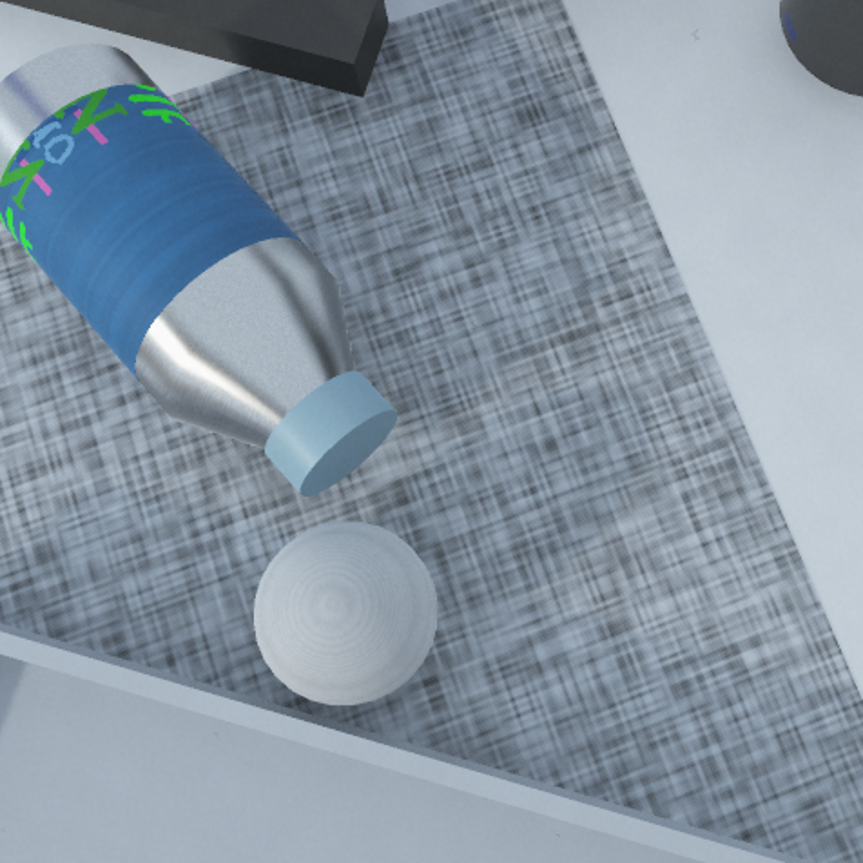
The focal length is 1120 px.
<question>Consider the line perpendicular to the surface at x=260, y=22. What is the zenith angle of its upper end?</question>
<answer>Approx. 0°</answer>
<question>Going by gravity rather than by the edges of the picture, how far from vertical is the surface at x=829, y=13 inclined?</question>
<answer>Approx. 0°</answer>
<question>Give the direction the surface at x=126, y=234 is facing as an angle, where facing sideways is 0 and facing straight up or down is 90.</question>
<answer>Approx. 79°</answer>
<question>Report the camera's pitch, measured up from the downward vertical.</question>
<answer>Approx. 14°</answer>
